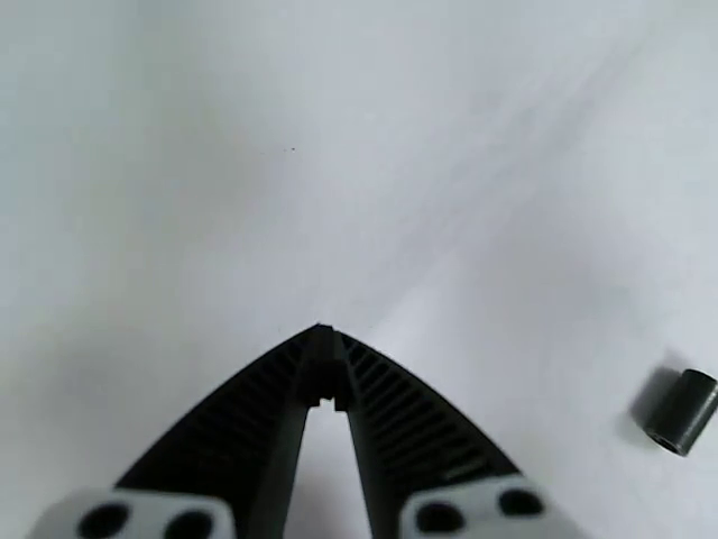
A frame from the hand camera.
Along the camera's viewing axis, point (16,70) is 0.255 metres out.
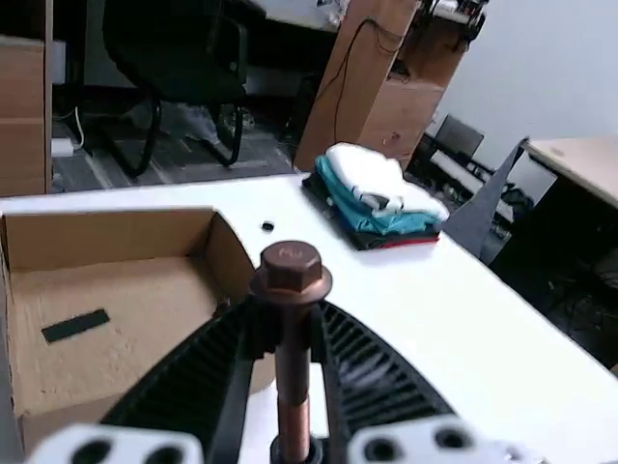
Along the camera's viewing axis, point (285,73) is 3.185 metres out.
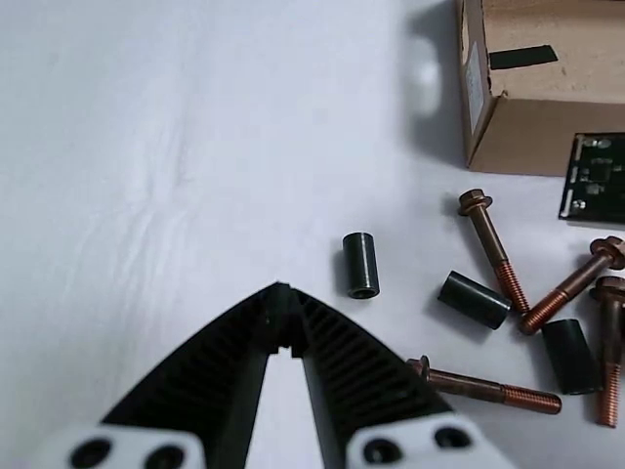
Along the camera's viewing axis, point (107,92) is 0.350 metres out.
